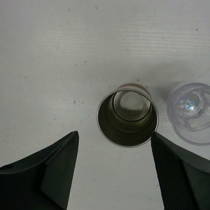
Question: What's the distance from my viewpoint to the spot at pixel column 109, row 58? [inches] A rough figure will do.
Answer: The camera is 11 in from the spot at pixel column 109, row 58.

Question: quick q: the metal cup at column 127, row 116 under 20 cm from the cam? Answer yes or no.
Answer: No.

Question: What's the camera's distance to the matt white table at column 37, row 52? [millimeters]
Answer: I'd say 305 mm.

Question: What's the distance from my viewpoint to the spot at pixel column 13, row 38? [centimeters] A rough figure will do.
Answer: The depth is 31 cm.

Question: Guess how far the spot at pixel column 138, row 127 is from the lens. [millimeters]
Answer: It's about 267 mm away.

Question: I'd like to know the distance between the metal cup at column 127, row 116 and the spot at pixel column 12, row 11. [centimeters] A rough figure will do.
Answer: Just about 26 cm.

